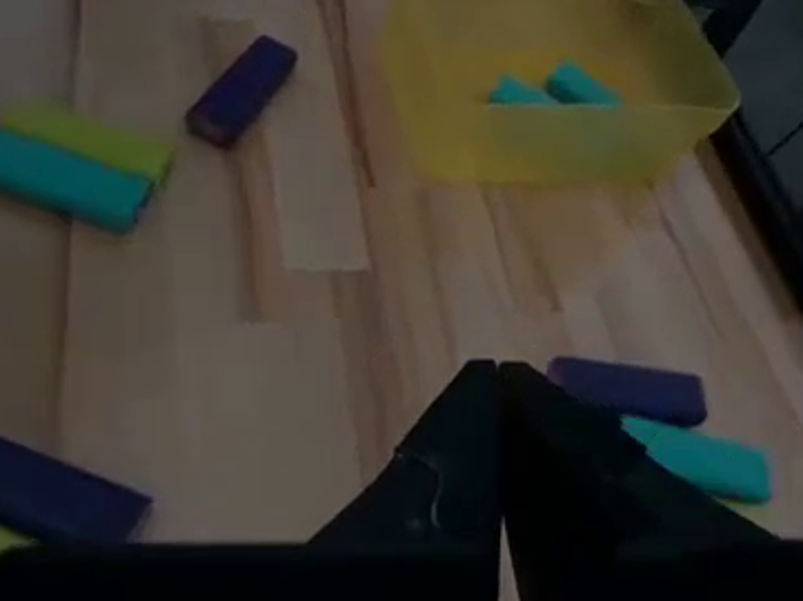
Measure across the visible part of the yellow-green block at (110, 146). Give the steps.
Actual size ≈ 7.4 cm
Endpoints: (8, 112), (167, 165)
Apparent size = √((167 - 8)² + (165 - 112)²) = 168 px
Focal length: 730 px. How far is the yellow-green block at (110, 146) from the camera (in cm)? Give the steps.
Distance = focal length · actual size / apparent size = 730 · 7.4 / 168 = 32.2 cm
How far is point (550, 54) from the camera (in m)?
0.478
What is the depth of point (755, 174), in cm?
45.0
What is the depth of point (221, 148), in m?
0.367
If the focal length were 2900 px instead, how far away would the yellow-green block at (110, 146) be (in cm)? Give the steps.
Distance = focal length · actual size / apparent size = 2900 · 7.4 / 168 = 127.7 cm
